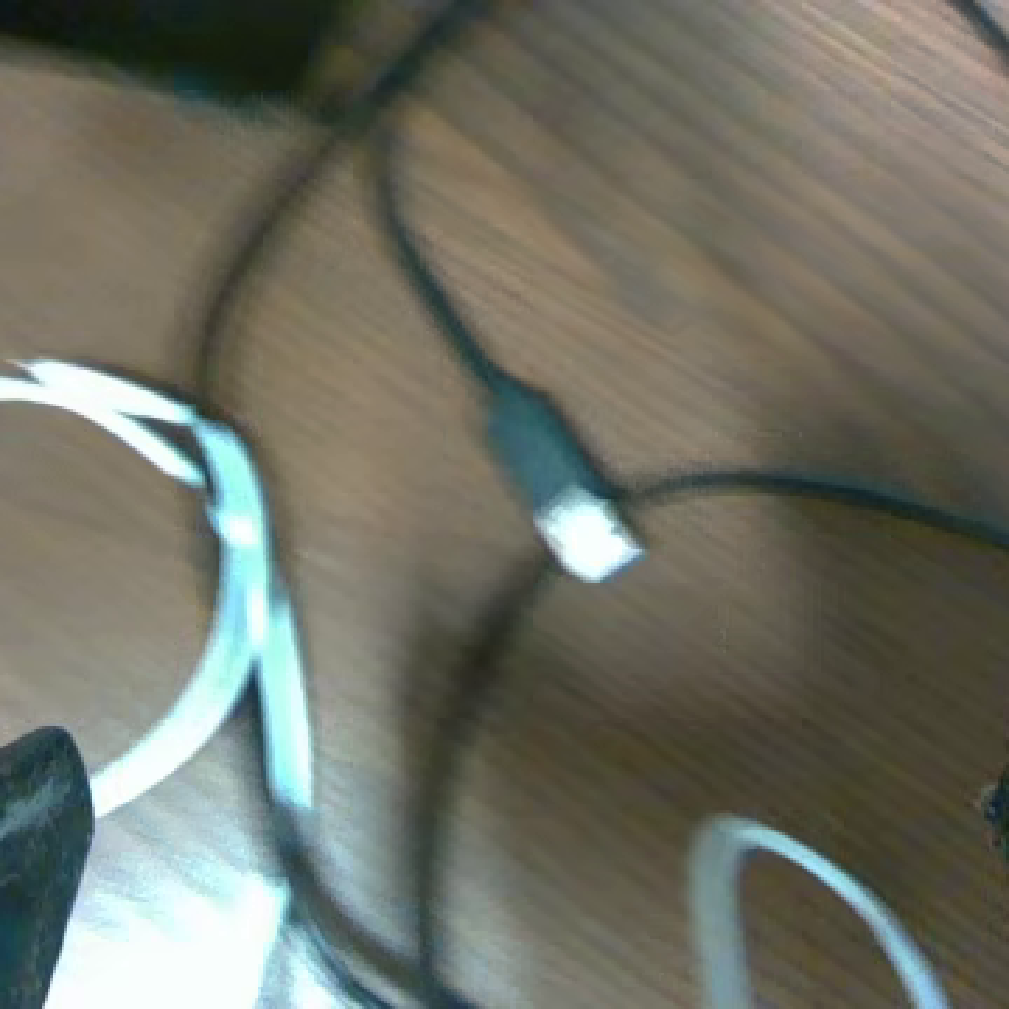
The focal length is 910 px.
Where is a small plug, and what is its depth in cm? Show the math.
Position in the image: (547, 463)
Opposite edges: (522, 499), (593, 458)
Apparent size = sqrt((593 - 522)^2 + (499 - 458)^2) = 82 px
True size: about 1.7 cm
Distance from the camera = focal length * true size / apparent size = 910 * 1.7 / 82 = 18.9 cm
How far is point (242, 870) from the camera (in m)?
0.163
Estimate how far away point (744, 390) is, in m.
0.194
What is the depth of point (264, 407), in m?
0.188
